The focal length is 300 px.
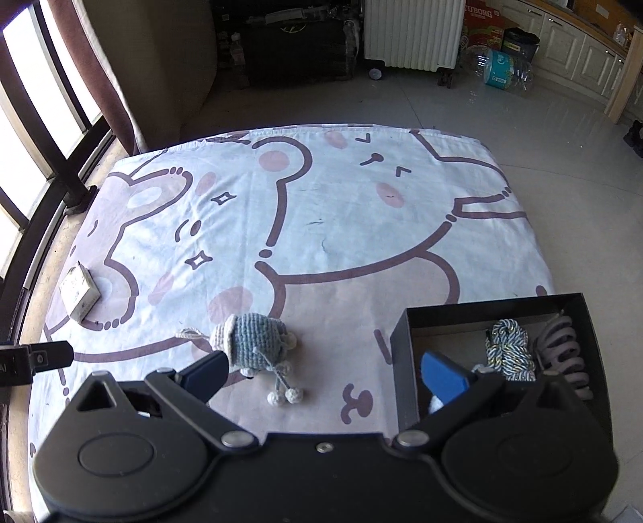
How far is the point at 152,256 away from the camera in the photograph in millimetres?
337

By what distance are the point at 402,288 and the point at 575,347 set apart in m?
0.190

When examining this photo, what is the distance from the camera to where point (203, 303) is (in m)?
0.300

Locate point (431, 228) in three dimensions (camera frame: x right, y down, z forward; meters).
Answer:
(0.123, -0.061, 0.342)

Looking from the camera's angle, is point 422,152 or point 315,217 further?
point 422,152

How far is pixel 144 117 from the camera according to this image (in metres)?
0.458

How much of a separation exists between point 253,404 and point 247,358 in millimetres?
52

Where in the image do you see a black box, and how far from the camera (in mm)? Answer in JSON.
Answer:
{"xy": [498, 309], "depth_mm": 233}

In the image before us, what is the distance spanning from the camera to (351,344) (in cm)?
27.6

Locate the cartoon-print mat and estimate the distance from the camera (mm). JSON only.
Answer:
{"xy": [321, 225], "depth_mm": 347}

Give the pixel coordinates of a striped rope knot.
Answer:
(511, 354)

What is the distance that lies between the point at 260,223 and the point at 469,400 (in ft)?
1.069

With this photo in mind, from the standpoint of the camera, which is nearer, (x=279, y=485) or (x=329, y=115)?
(x=279, y=485)

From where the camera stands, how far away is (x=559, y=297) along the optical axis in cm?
22.3

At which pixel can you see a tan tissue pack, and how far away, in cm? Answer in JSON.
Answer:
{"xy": [78, 291], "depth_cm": 29.1}

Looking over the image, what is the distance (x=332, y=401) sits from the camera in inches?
9.87

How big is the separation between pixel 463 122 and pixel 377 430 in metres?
0.903

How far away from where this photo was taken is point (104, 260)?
13.51 inches

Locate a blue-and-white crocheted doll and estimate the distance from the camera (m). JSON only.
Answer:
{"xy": [254, 342], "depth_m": 0.233}

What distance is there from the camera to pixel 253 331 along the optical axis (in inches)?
9.28

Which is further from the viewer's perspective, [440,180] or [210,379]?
[440,180]

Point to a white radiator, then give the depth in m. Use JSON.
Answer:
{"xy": [413, 33], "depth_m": 0.749}

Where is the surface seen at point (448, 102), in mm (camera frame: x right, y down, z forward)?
(413, -608, 843)
